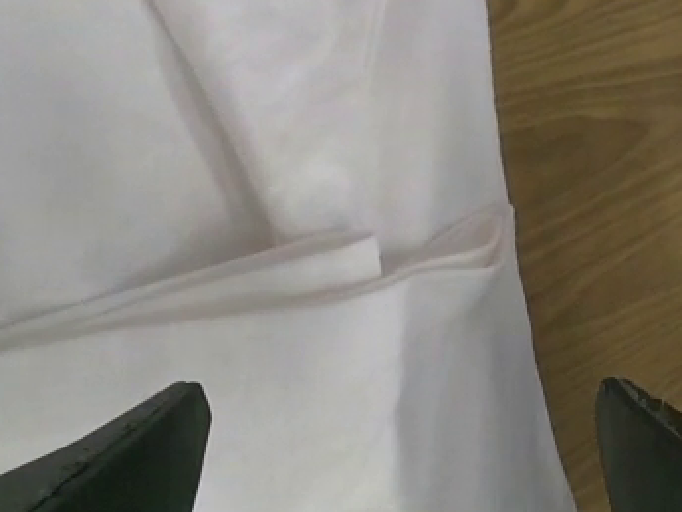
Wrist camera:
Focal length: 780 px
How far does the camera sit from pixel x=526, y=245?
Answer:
31.3 centimeters
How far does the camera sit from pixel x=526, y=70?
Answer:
31.5 centimeters
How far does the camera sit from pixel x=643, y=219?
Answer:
36.1 centimeters
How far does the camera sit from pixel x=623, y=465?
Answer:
12.8 centimeters
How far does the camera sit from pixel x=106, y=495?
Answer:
10.2 centimeters
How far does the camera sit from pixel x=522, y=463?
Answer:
28.7 centimeters
